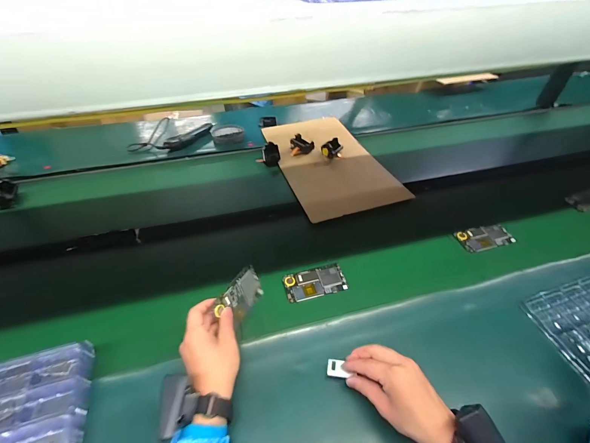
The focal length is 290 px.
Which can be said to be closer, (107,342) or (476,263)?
(107,342)

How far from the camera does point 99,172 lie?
34.08 inches

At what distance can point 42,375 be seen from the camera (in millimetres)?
441

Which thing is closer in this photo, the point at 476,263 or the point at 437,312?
the point at 437,312

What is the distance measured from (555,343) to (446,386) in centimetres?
20.3

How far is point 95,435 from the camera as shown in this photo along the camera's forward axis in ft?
1.336

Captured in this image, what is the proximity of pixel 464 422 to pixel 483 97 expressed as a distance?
1302mm

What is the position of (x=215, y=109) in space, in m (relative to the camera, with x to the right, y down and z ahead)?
(-0.433, -0.608, 1.568)

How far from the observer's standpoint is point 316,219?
86.2cm

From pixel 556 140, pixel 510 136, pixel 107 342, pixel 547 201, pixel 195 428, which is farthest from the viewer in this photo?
pixel 510 136

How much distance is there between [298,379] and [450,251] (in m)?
0.429

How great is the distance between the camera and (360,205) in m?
0.844

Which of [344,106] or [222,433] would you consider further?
[344,106]

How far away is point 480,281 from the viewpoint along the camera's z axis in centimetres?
59.0

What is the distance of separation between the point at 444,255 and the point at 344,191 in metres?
0.343

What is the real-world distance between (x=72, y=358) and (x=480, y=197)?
122.2 cm

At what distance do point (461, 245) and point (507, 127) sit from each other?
89.5 cm

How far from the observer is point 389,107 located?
1.408m

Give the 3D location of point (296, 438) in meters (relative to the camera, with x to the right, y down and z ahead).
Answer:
(0.002, 0.308, 0.412)

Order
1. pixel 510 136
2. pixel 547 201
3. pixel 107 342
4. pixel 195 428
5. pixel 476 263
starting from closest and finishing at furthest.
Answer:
pixel 195 428
pixel 107 342
pixel 476 263
pixel 547 201
pixel 510 136

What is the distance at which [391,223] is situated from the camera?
2.578 feet

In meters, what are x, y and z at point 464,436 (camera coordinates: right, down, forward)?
(0.189, 0.240, 0.322)

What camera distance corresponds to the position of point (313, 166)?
91.4cm
